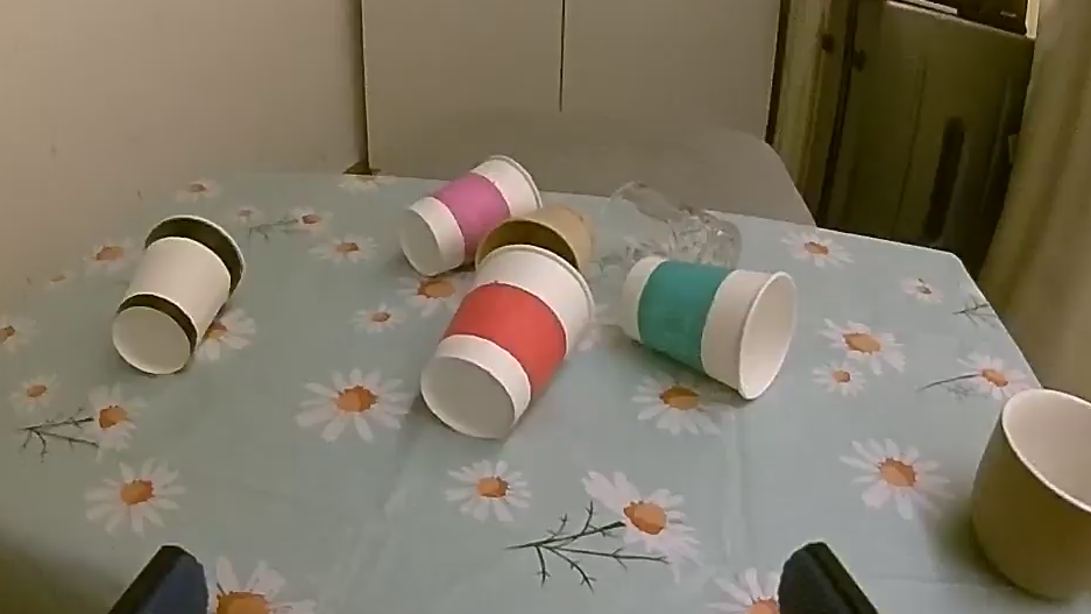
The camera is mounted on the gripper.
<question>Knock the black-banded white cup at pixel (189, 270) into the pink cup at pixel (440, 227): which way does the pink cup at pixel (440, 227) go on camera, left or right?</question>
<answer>right</answer>
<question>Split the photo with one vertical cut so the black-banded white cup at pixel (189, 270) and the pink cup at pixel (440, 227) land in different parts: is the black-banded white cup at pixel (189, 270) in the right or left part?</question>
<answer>left</answer>
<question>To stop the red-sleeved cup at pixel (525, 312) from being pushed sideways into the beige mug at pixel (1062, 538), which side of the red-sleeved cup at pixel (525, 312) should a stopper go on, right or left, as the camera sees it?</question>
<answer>right</answer>
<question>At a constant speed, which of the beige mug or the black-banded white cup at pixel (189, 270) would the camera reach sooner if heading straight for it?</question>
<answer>the beige mug</answer>
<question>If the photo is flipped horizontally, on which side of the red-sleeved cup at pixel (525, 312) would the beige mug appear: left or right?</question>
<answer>left</answer>
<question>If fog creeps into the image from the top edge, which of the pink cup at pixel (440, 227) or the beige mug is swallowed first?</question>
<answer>the pink cup</answer>
